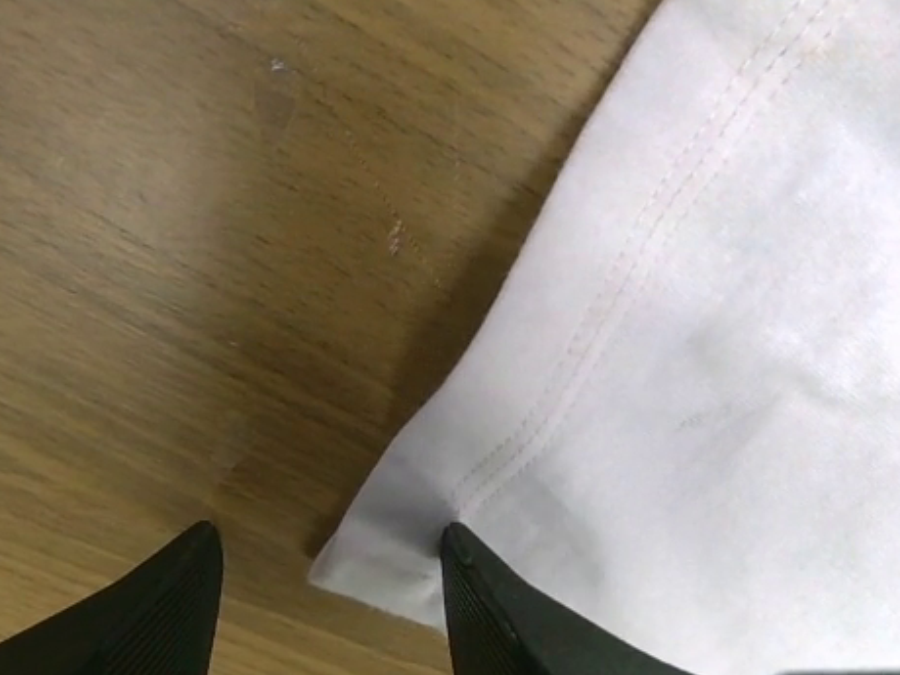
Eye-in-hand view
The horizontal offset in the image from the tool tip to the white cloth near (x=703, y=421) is 6.8 cm to the right.
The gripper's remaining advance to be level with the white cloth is 1.0 cm.
